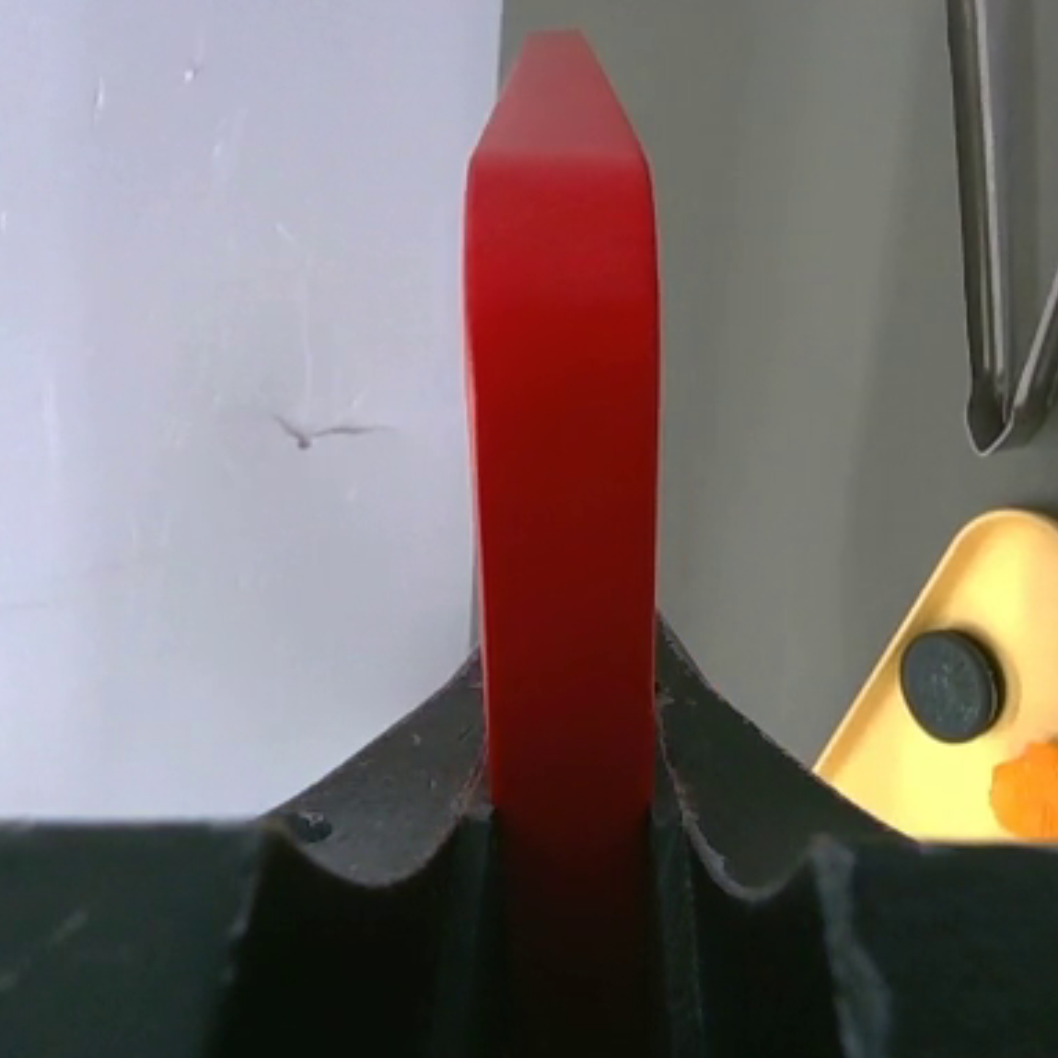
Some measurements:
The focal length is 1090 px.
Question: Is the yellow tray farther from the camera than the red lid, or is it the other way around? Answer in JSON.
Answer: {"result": "yellow tray"}

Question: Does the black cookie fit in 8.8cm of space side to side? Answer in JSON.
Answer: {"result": true}

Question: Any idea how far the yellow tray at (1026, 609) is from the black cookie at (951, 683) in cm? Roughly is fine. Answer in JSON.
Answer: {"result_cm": 4}

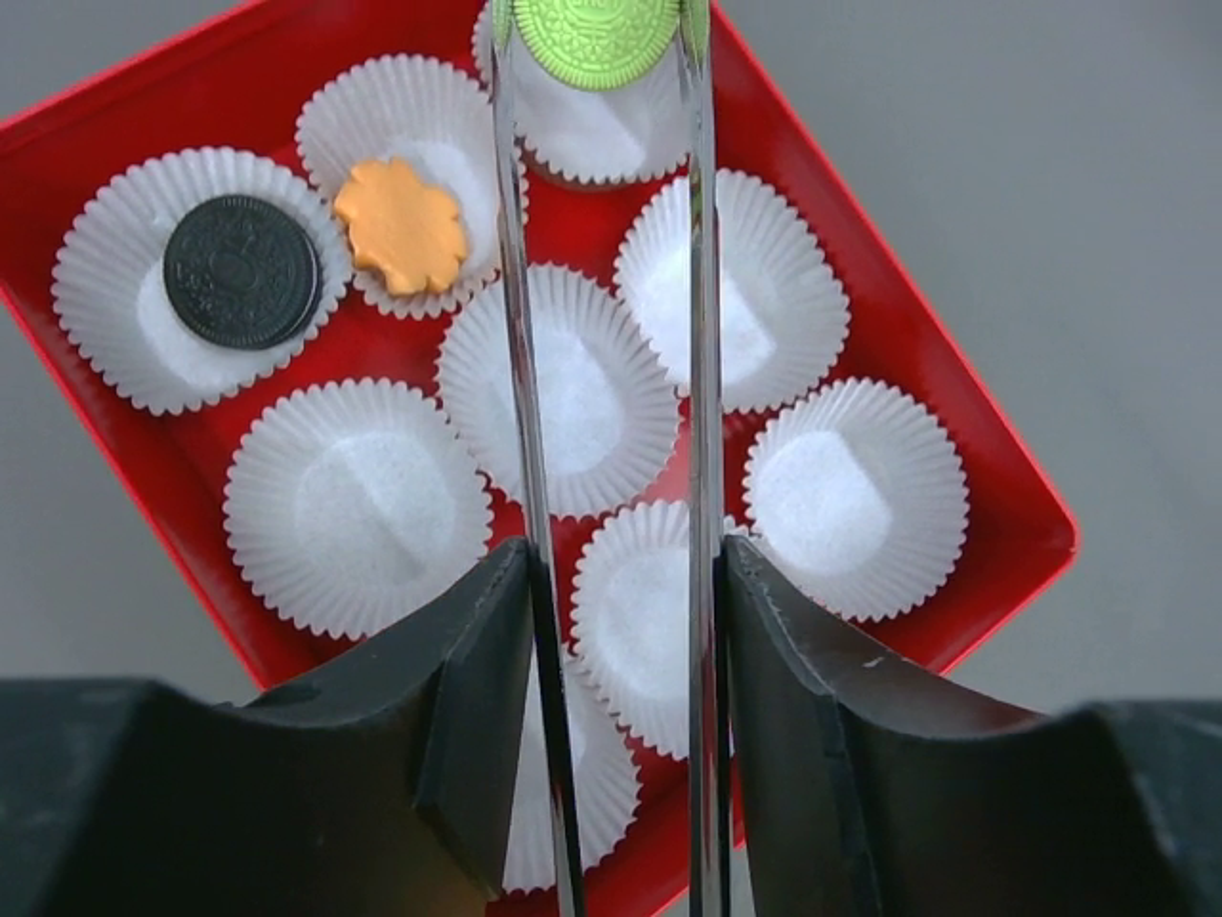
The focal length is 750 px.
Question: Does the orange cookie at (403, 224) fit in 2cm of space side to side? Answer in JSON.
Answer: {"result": false}

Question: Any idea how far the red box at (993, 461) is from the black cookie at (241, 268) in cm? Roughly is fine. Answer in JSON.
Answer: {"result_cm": 23}

